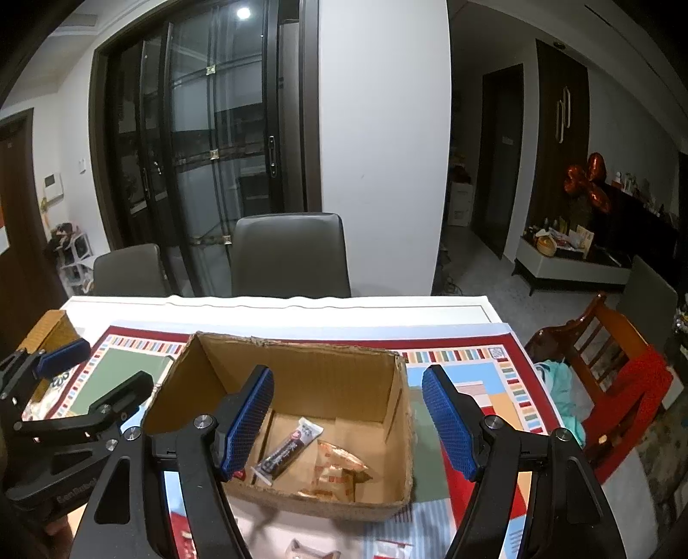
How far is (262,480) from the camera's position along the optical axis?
256mm

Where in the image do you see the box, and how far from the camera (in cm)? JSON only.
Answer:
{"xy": [301, 370], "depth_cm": 27.7}

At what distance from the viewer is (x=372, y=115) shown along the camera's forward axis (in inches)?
37.95

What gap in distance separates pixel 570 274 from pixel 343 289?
2162 millimetres

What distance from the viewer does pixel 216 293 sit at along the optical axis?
5.491 feet

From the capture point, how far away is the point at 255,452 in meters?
0.285

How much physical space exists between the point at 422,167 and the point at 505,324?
87.6 cm

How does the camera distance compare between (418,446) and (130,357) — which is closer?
(418,446)

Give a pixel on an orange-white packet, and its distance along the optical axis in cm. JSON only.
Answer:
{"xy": [340, 469], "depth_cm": 23.5}

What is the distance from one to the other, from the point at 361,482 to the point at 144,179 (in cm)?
188.4

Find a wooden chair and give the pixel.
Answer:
(611, 366)

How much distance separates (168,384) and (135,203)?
2.100m

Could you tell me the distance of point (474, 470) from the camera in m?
0.061

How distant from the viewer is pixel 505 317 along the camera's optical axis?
65.39 inches

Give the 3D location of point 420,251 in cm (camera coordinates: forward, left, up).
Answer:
(133.4, -37.7, 23.1)

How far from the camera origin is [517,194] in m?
2.039

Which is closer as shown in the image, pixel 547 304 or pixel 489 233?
pixel 547 304

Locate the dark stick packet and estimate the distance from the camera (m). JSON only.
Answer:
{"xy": [288, 452], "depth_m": 0.281}

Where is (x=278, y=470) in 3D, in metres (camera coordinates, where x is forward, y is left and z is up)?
(0.266, 0.085, -0.213)

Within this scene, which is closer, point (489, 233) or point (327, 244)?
point (327, 244)

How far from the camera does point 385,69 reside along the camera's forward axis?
83.0cm
